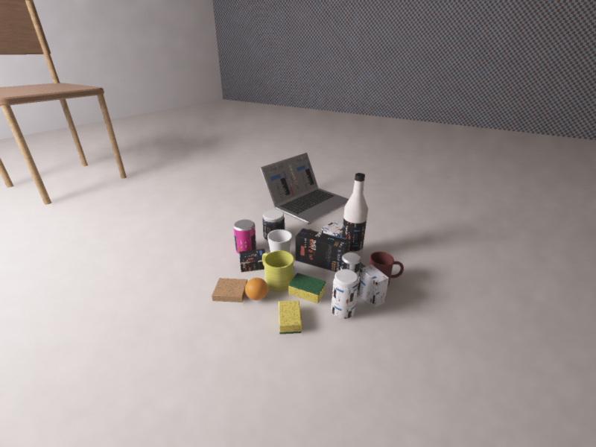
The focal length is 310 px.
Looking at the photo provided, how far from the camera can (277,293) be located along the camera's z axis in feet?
3.053

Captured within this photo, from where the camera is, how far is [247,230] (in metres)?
1.043

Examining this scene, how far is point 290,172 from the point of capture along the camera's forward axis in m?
1.476

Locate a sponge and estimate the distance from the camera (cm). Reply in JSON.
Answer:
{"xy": [307, 287], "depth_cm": 89.4}

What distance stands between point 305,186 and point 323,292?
72.3cm

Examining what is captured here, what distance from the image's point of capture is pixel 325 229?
1.199 m

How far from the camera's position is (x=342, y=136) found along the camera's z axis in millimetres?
2550

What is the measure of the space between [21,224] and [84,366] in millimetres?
905

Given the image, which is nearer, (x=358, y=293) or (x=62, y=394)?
(x=62, y=394)

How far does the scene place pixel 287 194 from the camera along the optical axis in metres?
1.455

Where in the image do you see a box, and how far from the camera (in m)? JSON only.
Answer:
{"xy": [320, 249], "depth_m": 1.002}

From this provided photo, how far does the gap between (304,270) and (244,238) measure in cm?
23.0

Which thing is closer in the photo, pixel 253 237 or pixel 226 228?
pixel 253 237

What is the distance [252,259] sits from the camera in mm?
1017

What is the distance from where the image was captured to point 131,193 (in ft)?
5.069

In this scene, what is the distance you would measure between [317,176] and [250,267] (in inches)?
35.61

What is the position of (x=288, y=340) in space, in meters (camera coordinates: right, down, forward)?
(-0.023, 0.295, 0.780)

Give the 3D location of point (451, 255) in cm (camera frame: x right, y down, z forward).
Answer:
(54.7, 11.3, 110.8)

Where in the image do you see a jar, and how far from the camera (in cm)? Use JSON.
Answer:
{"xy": [344, 293], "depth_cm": 79.4}

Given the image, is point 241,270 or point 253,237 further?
point 253,237
